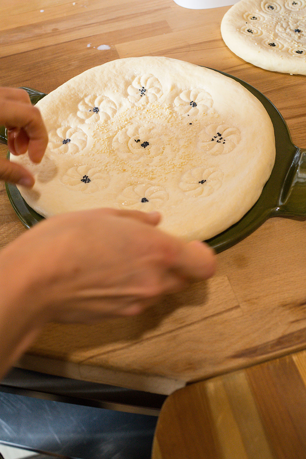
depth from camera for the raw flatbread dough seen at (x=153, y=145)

47.5 centimeters

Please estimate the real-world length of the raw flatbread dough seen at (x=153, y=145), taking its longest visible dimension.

27.5 centimeters

